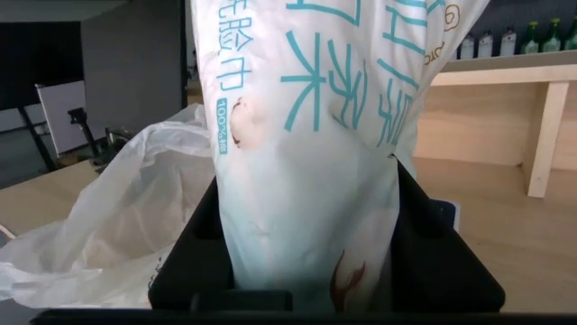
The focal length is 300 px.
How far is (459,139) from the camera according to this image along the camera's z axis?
476 mm

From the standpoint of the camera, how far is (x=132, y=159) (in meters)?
0.466

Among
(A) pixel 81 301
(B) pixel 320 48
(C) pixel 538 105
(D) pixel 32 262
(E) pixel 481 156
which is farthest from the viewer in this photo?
(E) pixel 481 156

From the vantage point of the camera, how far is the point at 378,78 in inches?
3.06

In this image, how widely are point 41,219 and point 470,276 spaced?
2.252 feet

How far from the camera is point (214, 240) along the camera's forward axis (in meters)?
0.082

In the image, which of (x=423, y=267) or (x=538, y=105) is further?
(x=538, y=105)

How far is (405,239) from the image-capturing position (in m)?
0.080

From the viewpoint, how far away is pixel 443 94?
46.0 cm

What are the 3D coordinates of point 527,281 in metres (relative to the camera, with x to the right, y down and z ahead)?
(0.222, 0.109, 0.266)

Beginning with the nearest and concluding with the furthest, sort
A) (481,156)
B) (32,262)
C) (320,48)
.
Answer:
(320,48), (32,262), (481,156)

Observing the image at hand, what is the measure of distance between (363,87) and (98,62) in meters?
0.787

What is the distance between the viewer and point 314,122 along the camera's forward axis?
69 mm

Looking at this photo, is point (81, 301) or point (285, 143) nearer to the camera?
point (285, 143)

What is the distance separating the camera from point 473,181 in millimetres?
428

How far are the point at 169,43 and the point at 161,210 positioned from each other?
0.266 meters

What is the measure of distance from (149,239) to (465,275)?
16.59 inches

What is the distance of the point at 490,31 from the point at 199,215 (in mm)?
2052

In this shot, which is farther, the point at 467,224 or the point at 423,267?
the point at 467,224

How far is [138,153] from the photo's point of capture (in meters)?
0.469

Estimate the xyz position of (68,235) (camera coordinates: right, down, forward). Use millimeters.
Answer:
(-245, 83, 334)

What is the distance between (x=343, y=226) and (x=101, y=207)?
420 mm

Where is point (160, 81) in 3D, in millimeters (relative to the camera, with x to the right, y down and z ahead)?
(-211, -137, 501)
